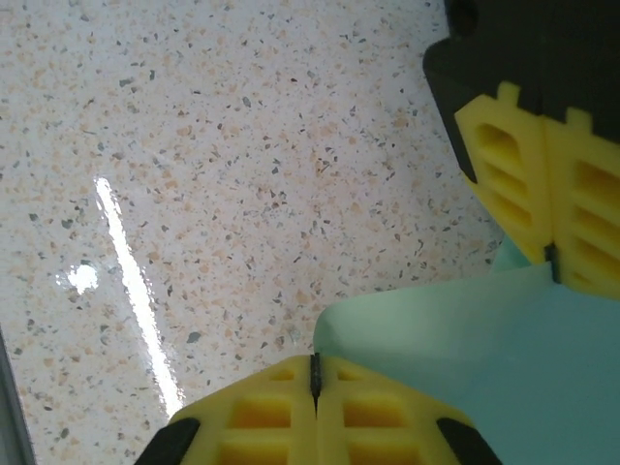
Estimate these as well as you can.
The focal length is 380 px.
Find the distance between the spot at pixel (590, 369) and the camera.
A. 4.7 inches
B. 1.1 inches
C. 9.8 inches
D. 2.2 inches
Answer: A
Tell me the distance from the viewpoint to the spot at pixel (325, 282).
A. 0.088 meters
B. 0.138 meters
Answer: B
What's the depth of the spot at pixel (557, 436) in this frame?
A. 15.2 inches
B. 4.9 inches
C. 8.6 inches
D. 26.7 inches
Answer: B
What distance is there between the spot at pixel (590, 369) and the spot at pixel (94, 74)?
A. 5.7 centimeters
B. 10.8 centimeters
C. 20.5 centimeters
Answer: C
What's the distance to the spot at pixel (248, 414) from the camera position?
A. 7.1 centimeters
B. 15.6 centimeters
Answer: A
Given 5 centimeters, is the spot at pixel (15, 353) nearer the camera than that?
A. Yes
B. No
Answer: B
